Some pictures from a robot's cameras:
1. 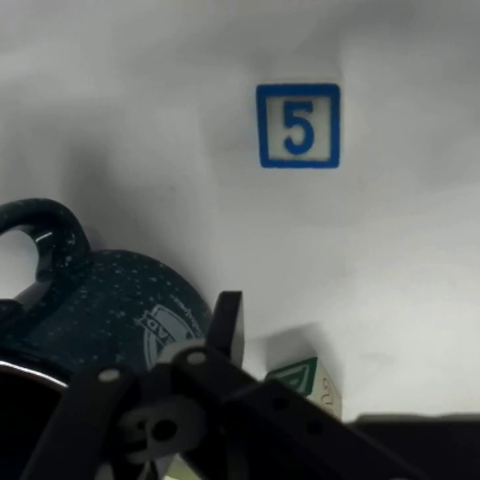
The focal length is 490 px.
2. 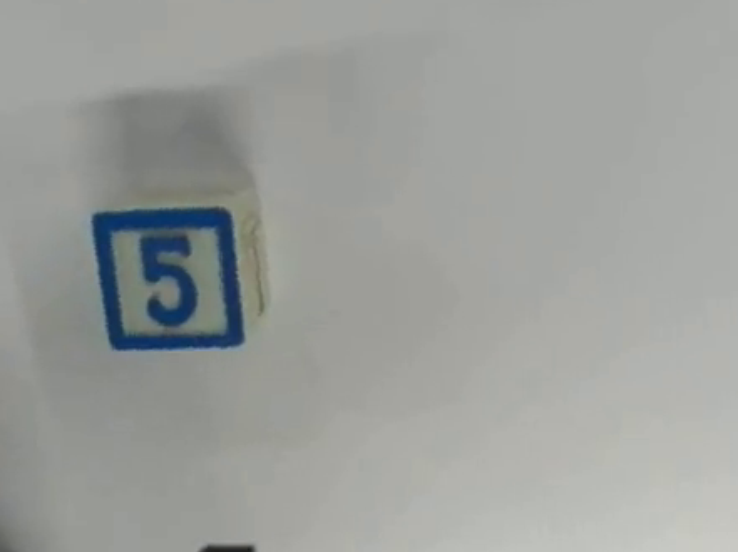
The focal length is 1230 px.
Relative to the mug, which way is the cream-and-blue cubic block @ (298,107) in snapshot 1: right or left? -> right
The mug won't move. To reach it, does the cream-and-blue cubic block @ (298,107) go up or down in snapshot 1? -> down
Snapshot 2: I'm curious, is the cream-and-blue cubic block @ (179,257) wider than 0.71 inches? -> Yes.
